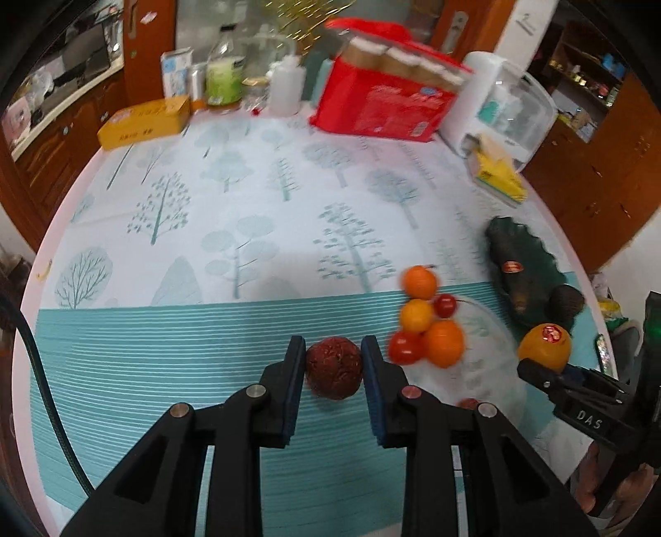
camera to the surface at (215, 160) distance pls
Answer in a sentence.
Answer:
The surface at (215, 160) sits about 0.311 m away.
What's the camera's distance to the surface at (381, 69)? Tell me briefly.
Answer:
0.298 m from the camera.
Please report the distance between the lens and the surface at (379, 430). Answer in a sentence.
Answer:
I'd estimate 0.065 m.
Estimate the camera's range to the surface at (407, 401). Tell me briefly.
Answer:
Depth: 0.069 m.
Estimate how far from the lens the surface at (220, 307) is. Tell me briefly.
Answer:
Somewhere near 0.210 m.
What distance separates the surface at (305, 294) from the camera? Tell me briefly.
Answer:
0.234 m or so.
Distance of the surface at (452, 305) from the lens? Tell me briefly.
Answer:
Around 0.239 m.
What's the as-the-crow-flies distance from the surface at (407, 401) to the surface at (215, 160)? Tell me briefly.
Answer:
roughly 0.371 m
